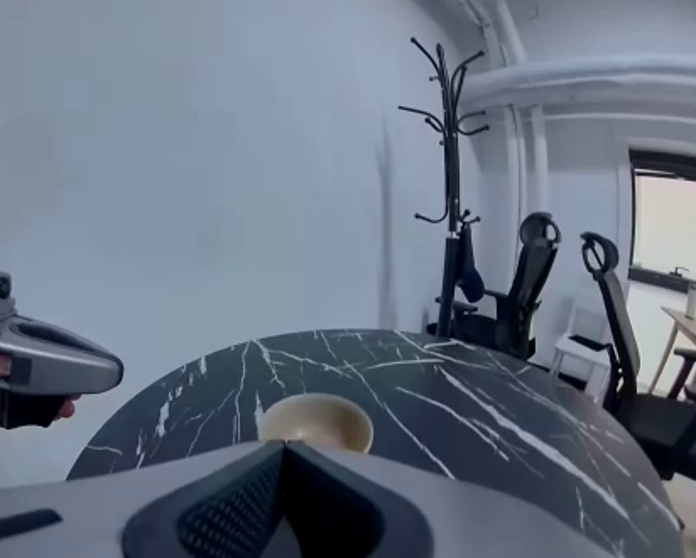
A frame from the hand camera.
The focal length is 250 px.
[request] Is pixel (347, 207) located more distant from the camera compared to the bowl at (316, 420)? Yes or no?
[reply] Yes.
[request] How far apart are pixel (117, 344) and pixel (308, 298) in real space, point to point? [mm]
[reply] 663
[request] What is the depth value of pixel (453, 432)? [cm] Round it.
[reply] 30
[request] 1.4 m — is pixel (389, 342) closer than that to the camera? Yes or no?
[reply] Yes.
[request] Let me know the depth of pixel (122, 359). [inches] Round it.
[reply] 20
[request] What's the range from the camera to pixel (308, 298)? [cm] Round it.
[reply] 95
